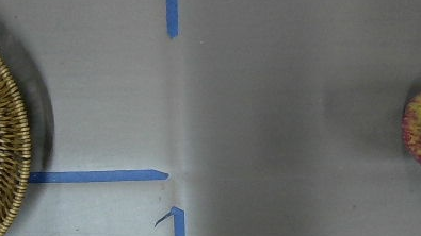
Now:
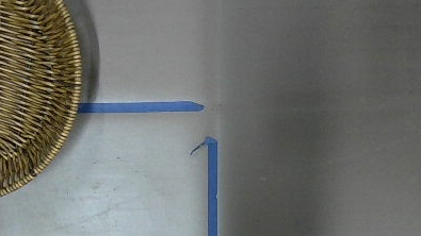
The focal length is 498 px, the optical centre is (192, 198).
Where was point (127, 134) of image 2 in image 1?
[86, 205]
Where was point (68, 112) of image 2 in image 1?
[17, 186]
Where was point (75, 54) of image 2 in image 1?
[22, 126]
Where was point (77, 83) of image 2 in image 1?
[25, 157]
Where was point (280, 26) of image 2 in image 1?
[249, 89]
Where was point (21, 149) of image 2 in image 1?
out of view
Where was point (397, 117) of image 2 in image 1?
[379, 185]
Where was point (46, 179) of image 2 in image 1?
out of view
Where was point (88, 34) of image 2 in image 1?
[42, 100]
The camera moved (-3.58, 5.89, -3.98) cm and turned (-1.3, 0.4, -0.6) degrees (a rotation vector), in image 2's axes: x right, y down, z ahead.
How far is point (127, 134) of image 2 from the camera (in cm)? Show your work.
In image 1: (86, 205)
Lens distortion: small
Without the rotation = (86, 205) rotated by (1.3, -0.4, 0.6) degrees = (82, 193)
Disparity in y = 193 − 134 = 59 px
Pixels from centre = 193 − 198 = -5 px
Depth = (focal length × move down − pixels from centre × move ahead) ÷ disparity = (498 × 5.89 − (-5) × (-3.98)) ÷ 59 = (2933.22 − 19.9) ÷ 59 = 2913.32 ÷ 59 = 49.4 cm
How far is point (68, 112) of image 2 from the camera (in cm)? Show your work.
In image 1: (17, 186)
Lens distortion: small
Without the rotation = (17, 186) rotated by (1.3, -0.4, 0.6) degrees = (13, 173)
Disparity in y = 173 − 112 = 61 px
Pixels from centre = 173 − 198 = -25 px
Depth = (focal length × move down − pixels from centre × move ahead) ÷ disparity = (498 × 5.89 − (-25) × (-3.98)) ÷ 61 = (2933.22 − 99.5) ÷ 61 = 2833.72 ÷ 61 = 46.5 cm
